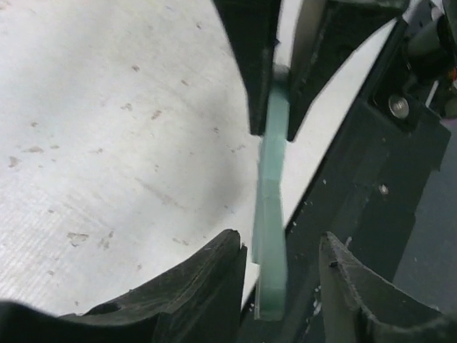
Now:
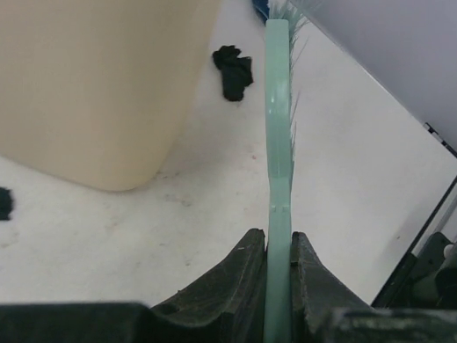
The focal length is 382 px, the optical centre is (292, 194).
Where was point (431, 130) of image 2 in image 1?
out of view
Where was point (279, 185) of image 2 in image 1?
moved
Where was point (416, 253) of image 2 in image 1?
[406, 18]
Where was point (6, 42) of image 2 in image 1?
out of view
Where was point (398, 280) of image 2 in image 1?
[393, 42]
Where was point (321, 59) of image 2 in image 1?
out of view
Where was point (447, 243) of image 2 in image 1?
[433, 6]
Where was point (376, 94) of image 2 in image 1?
out of view
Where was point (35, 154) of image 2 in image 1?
out of view
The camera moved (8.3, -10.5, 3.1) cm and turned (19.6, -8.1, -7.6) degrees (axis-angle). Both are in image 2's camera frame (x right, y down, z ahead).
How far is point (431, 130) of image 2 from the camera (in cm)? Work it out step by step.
Same point in image 1: out of view, so can't triangulate
Estimated depth ≈ 62.6 cm
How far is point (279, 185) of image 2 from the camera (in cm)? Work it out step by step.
Same point in image 1: it moved, so can't triangulate
Estimated depth ≈ 15.1 cm
